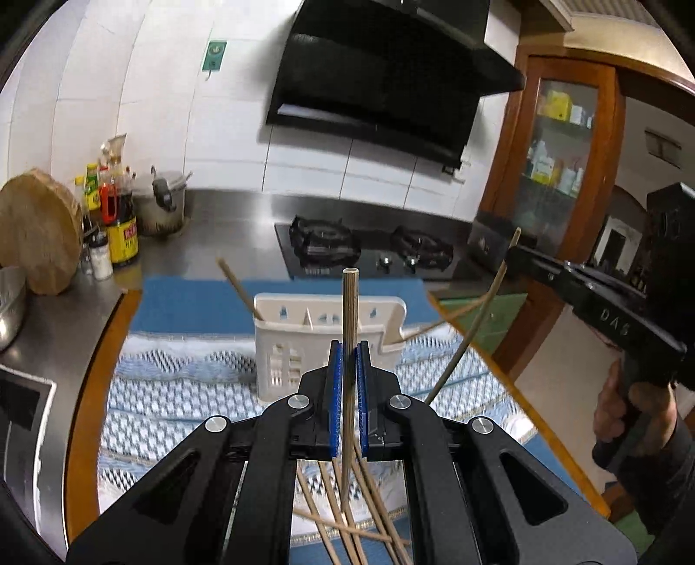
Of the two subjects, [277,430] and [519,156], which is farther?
[519,156]

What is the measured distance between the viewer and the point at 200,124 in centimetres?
74.7

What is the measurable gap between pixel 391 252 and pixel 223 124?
0.813m

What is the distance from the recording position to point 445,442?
0.060 m

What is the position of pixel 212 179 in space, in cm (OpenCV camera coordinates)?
(-53.1, -39.2, 87.6)

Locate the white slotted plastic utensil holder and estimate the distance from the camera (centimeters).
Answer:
[282,348], 28.4 centimeters

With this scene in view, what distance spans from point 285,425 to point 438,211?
141.1cm

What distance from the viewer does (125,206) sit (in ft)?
1.614

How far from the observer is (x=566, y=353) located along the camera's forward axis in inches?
73.18

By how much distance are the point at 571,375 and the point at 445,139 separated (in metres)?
2.127

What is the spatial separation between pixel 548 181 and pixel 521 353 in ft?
3.007

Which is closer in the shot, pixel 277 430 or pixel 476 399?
pixel 277 430

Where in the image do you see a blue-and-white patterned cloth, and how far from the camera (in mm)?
(183,404), 283 mm

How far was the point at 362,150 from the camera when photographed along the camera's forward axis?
1031 mm

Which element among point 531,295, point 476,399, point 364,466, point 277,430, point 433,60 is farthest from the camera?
point 531,295

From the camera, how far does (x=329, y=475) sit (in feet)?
0.860

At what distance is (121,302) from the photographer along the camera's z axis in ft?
1.376

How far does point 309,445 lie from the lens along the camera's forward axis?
0.065 meters

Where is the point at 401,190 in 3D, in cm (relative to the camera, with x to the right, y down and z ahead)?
(23.8, -42.7, 119.3)
